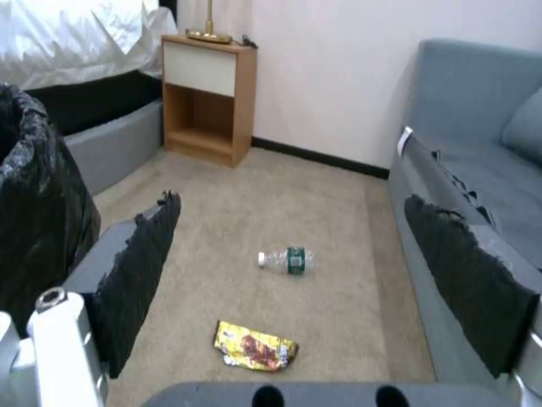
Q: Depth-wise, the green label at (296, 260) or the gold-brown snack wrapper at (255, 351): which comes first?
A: the gold-brown snack wrapper
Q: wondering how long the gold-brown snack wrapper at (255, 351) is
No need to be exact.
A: around 0.19m
